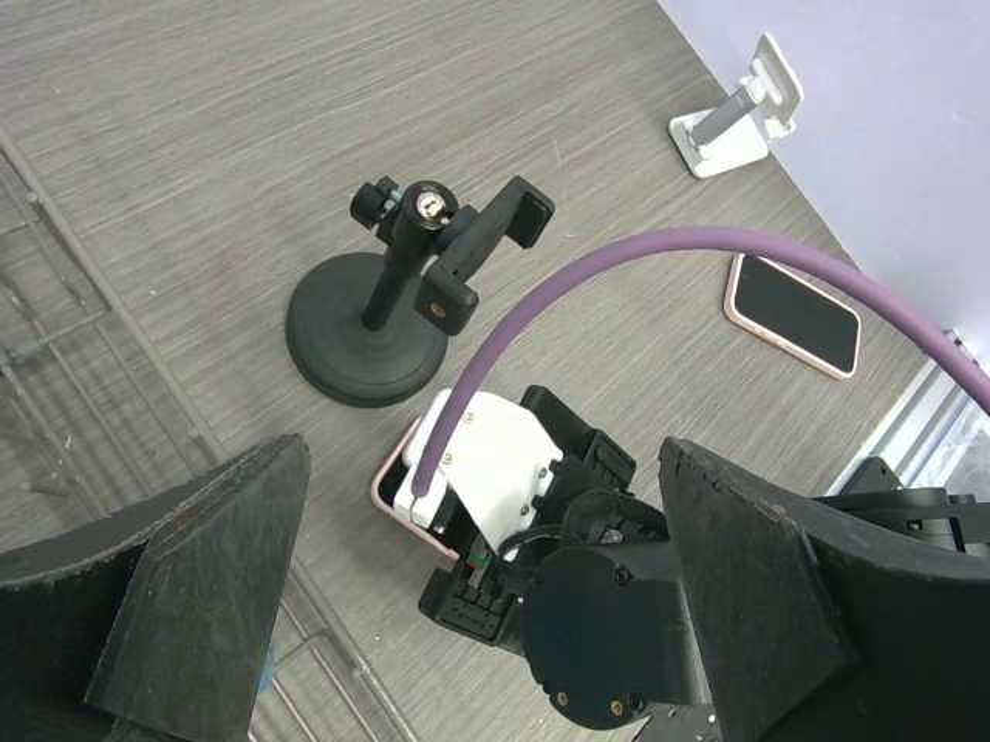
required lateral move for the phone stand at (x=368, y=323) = left
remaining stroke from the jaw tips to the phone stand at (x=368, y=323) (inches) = 8
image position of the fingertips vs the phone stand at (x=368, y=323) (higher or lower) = lower
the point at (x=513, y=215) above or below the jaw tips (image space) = above
